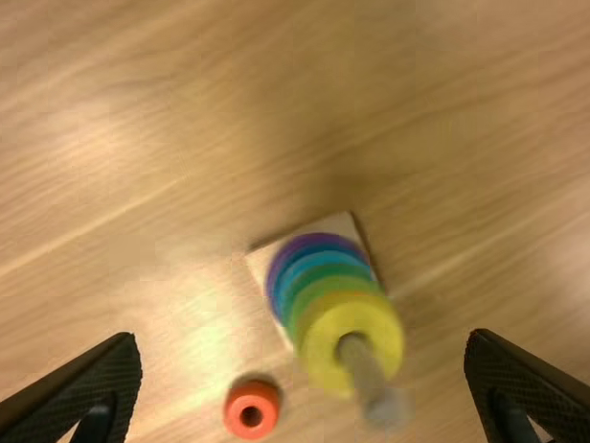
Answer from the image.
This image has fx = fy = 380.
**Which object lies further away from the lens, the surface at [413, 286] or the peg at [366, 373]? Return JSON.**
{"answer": "surface at [413, 286]"}

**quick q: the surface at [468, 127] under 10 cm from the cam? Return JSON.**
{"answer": false}

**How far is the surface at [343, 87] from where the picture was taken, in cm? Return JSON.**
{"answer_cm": 29.0}

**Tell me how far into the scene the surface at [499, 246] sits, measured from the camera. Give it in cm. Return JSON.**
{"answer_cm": 31.0}

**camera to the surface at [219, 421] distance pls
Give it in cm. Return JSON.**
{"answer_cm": 30.8}

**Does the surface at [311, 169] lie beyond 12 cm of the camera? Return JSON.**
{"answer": true}

